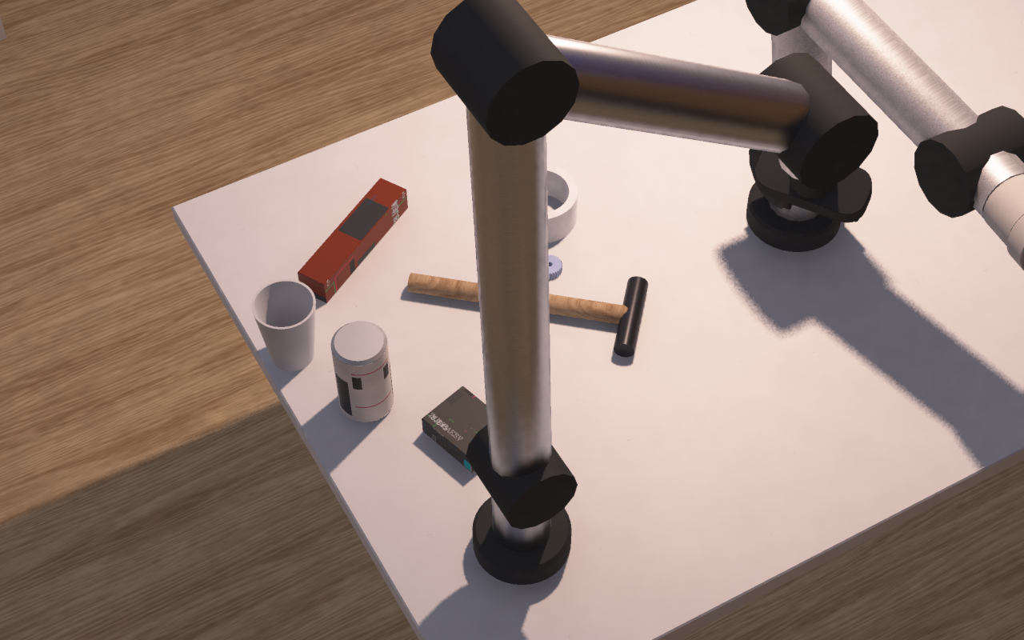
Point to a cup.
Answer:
(286, 322)

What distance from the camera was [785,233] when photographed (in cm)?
223.3

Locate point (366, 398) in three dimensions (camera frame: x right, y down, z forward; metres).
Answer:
(-0.173, 0.093, 2.053)

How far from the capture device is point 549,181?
2.30m

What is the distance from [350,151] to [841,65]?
2.331 ft

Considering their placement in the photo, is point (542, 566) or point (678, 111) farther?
point (542, 566)

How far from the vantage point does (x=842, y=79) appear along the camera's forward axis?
2455mm

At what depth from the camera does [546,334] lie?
5.433ft

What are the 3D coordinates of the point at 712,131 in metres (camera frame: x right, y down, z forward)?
(0.172, -0.162, 1.495)

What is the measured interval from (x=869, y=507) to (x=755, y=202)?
457 millimetres

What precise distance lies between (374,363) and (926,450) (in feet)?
2.17

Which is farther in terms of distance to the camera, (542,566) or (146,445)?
(146,445)

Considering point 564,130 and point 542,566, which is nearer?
point 542,566

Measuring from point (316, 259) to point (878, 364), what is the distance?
28.20 inches

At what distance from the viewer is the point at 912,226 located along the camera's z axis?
7.492 ft

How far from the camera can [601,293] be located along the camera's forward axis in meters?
2.22

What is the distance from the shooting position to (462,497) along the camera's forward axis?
202.9cm

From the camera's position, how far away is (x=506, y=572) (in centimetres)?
193.5
